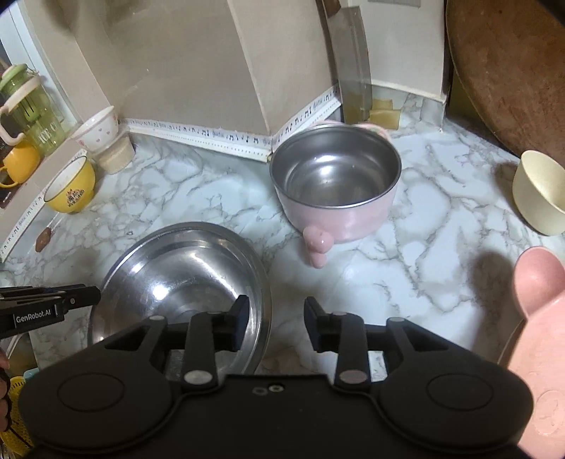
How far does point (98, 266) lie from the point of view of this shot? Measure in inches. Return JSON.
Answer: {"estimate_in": 12.9}
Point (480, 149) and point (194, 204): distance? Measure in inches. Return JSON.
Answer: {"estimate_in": 17.5}
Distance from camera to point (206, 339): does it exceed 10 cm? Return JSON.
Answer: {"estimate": false}
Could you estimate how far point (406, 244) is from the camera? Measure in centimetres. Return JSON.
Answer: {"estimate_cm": 24.8}
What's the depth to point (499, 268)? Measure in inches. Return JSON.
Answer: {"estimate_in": 8.0}
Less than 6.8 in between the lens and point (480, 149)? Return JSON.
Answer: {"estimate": false}
